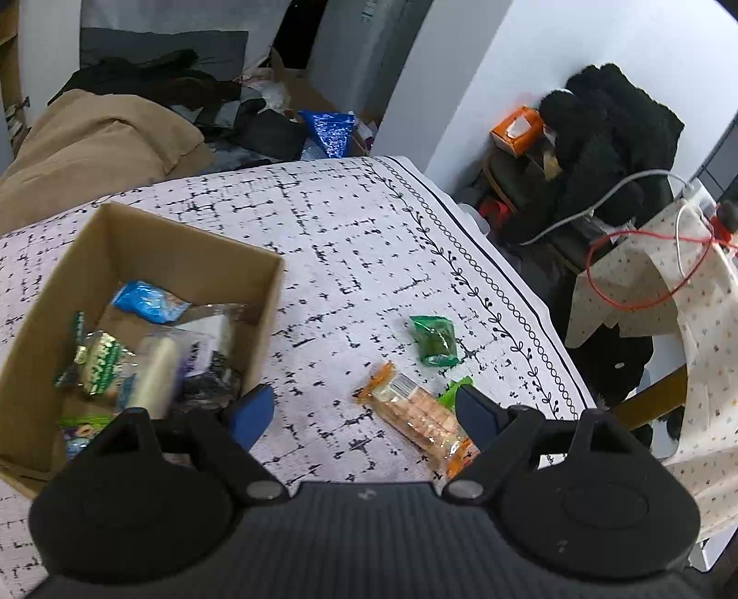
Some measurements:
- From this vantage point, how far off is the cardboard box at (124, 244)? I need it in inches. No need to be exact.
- Approx. 8 in.
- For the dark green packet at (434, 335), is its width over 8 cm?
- Nope.
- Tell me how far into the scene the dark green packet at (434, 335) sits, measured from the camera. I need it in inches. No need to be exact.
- Approx. 12 in.
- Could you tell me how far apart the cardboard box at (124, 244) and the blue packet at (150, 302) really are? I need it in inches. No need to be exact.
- Approx. 2 in.
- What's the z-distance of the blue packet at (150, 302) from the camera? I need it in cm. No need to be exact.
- Approx. 23 cm.
